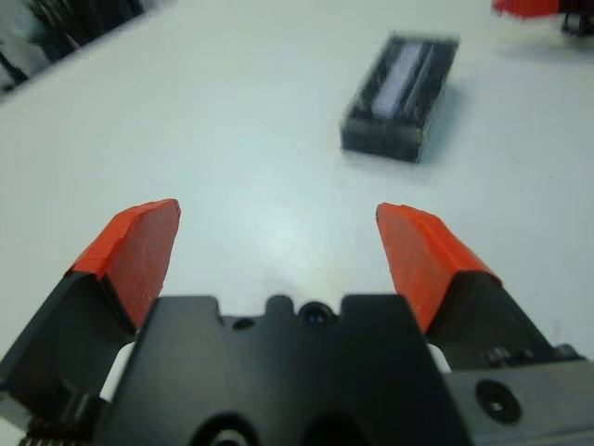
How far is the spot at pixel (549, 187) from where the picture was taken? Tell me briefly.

Maybe 16.7 centimeters.

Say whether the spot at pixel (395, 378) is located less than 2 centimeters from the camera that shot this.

No

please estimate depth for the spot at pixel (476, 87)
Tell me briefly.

The camera is 23.7 centimeters from the spot at pixel (476, 87).

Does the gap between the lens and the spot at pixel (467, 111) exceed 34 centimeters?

No

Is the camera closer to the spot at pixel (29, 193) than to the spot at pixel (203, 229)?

No

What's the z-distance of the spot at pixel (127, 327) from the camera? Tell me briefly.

It's about 8.4 centimeters away.

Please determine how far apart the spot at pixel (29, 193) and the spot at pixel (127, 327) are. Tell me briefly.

approx 26.5 centimeters

